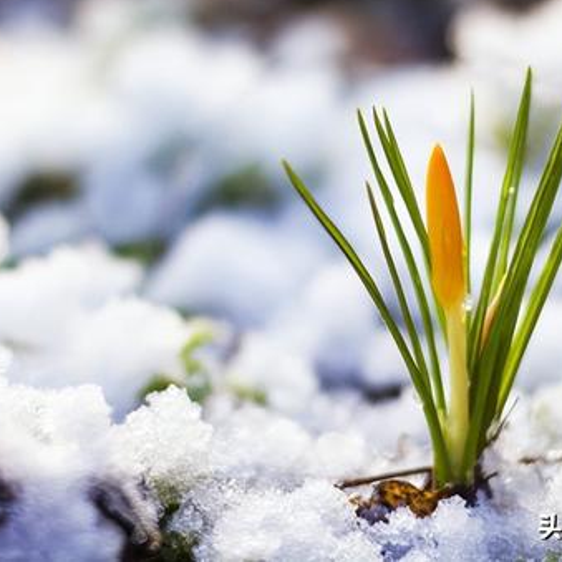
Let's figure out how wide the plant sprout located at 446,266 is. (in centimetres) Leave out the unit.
5.9

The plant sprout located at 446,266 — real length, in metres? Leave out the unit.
0.089

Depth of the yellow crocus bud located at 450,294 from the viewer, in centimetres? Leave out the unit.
31.9

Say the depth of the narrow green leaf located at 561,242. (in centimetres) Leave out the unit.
32.1

